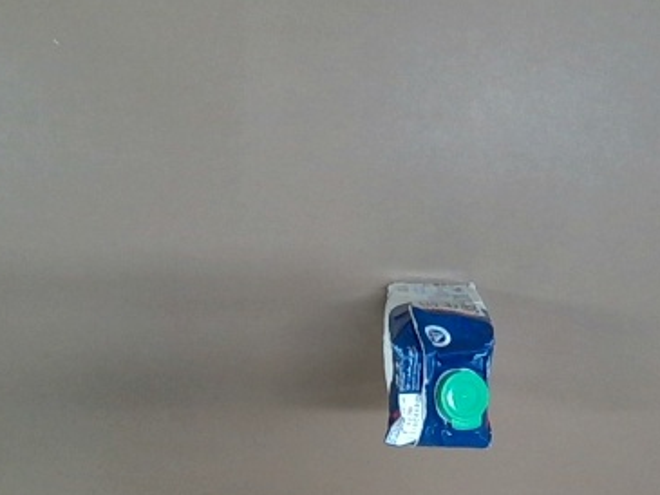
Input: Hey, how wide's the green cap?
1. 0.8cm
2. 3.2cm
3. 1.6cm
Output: 2. 3.2cm
